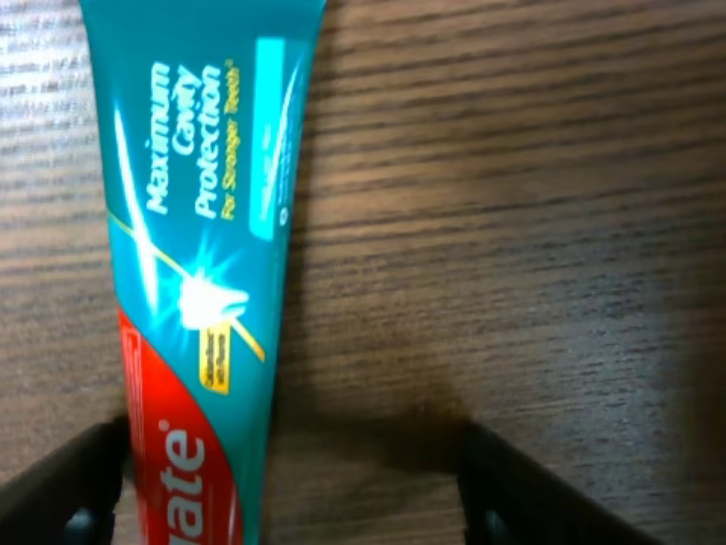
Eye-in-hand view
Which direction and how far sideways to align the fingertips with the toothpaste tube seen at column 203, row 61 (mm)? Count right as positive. -11
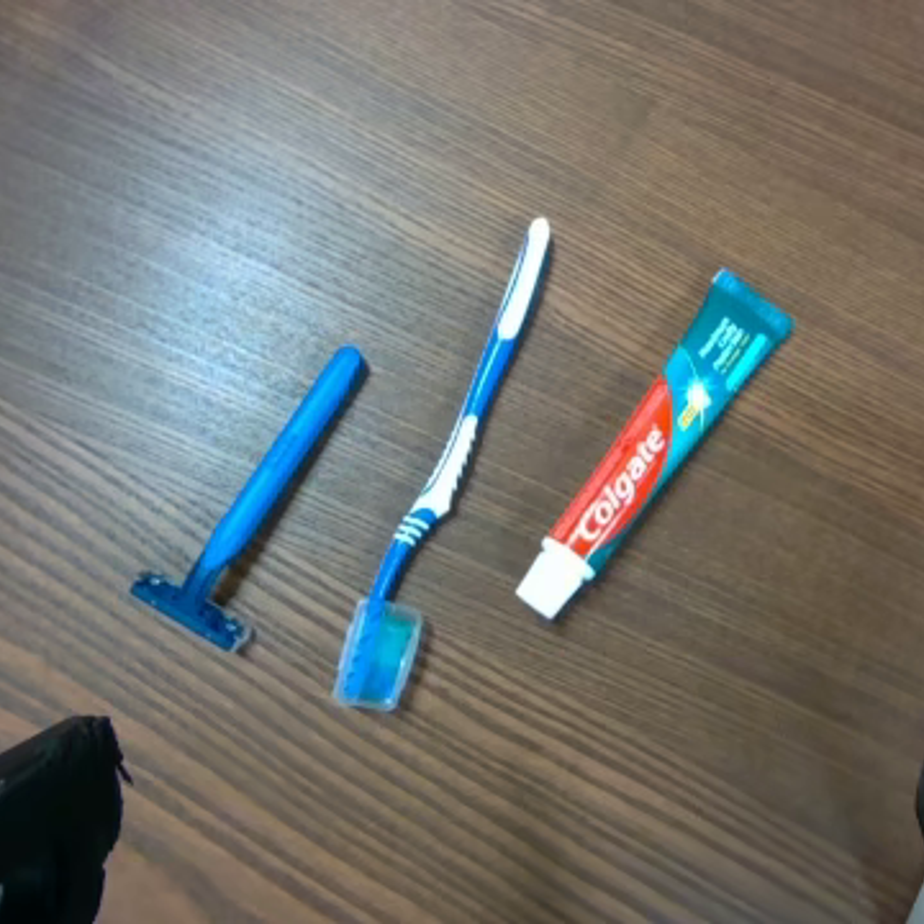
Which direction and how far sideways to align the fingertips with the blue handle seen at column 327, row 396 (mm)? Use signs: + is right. -69
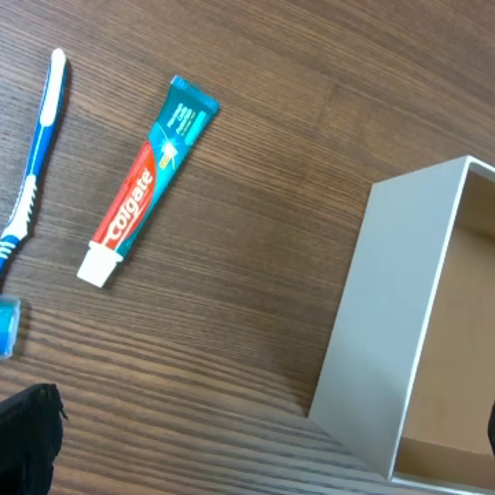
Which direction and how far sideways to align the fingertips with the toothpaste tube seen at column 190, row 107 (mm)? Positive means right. -58
